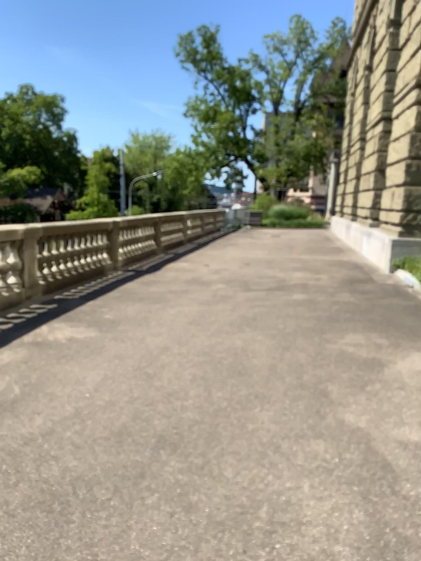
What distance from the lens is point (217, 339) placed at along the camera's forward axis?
4801mm

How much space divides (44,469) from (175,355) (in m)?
1.96

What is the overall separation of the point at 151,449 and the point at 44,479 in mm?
603

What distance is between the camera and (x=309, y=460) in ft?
8.50

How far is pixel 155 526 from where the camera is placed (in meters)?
2.09

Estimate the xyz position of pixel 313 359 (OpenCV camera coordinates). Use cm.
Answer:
(94, 77, 413)

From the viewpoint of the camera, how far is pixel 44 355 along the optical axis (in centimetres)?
439

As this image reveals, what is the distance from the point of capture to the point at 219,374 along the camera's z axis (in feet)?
12.5

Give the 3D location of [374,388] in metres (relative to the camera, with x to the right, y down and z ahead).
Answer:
(1.28, 0.88, 3.53)

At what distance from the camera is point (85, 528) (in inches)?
81.4

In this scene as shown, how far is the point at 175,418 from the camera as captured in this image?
305 cm

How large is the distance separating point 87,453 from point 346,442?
60.7 inches

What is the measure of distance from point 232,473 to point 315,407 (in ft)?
3.24

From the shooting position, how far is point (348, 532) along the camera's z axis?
204 cm

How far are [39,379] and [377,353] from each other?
9.78ft

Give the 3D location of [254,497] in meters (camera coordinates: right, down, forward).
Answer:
(0.22, 1.11, 2.28)

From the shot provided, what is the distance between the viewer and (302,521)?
6.94 ft
